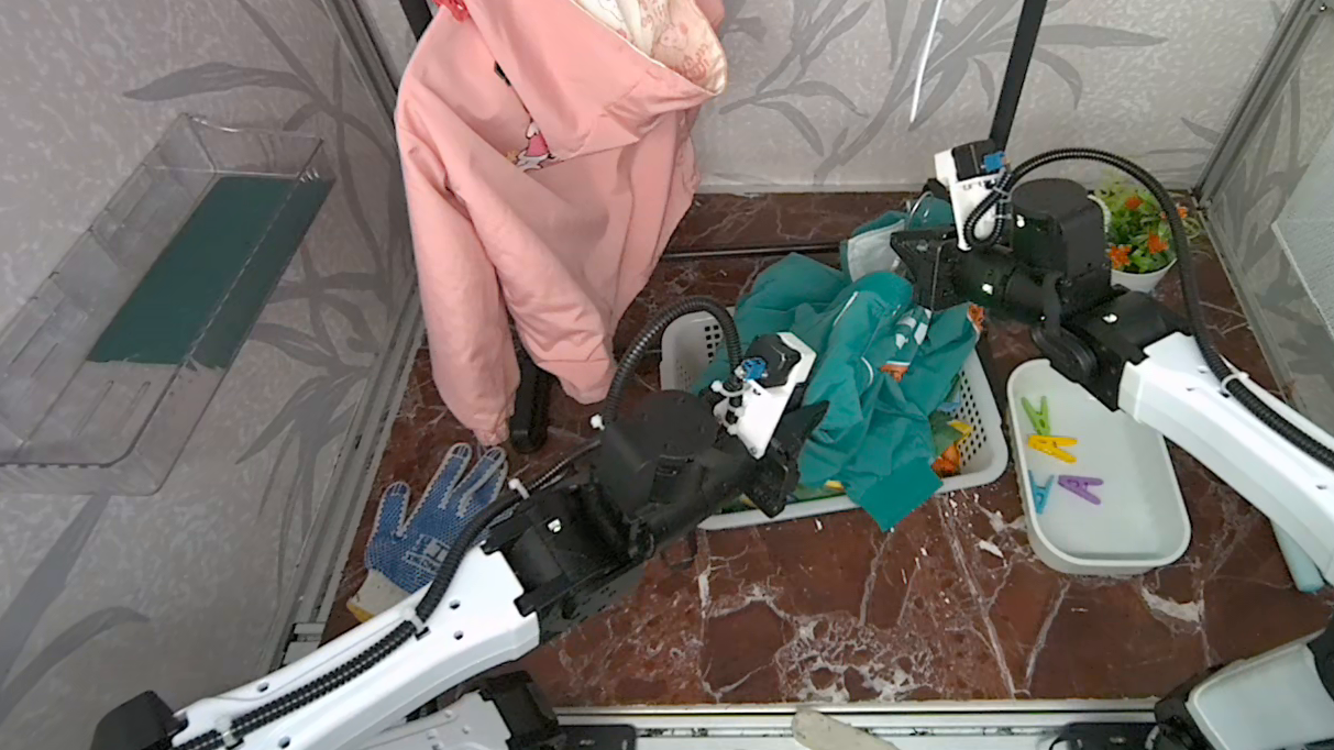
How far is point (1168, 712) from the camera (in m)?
0.678
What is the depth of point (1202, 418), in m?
0.524
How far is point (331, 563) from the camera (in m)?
0.898
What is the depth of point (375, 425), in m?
1.009
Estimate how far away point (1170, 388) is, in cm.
54.3
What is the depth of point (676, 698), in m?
0.794
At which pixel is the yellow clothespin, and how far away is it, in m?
(1042, 442), 0.952 m
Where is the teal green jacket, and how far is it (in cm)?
(870, 342), 72.7 cm
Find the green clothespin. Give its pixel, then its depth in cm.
(1039, 417), 97.6 cm
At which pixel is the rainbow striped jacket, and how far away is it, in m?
(947, 433), 0.880 m
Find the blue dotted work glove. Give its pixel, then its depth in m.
(403, 544), 0.889 m
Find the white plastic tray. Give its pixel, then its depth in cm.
(1102, 492), 92.8 cm
